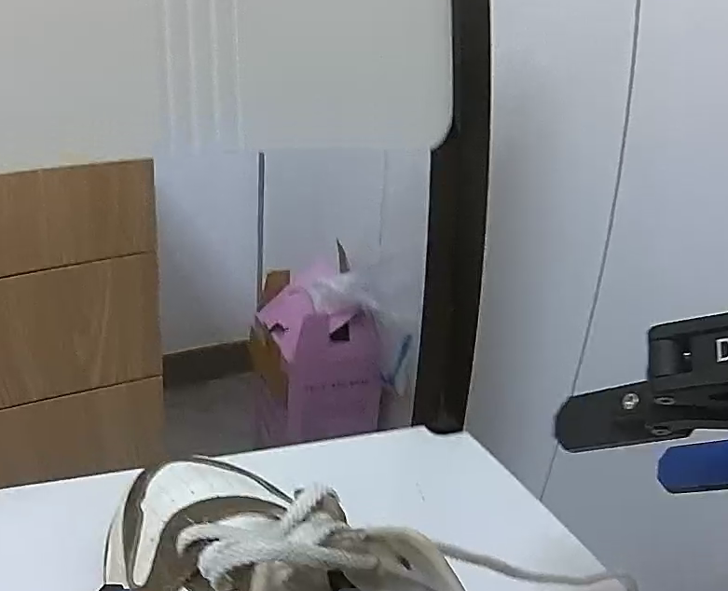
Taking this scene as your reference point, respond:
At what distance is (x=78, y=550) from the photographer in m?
0.320

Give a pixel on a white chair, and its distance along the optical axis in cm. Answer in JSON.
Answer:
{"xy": [472, 492], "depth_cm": 40.2}

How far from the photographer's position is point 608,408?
0.199 m

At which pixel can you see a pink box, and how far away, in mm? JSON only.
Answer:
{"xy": [318, 371], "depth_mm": 884}

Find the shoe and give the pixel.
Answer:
[238,586]

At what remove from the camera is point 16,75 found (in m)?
0.310

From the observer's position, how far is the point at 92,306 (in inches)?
26.32

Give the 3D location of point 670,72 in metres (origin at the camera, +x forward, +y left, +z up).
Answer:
(0.527, -0.260, 0.195)

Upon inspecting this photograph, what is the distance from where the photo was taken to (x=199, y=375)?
1.288 m

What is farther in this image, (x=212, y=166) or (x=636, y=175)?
(x=212, y=166)

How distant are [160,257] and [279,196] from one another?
23.2 cm

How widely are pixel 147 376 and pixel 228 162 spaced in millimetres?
565

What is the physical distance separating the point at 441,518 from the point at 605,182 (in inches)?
14.80

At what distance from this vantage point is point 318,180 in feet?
3.485

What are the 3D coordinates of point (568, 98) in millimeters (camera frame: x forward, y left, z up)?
(632, -198, 192)

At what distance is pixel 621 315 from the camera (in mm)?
617

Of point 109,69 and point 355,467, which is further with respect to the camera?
point 355,467

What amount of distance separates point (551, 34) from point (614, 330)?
0.285 m

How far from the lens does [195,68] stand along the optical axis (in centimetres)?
34.8

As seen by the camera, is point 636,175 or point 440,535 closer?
point 440,535

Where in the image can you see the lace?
(293, 535)
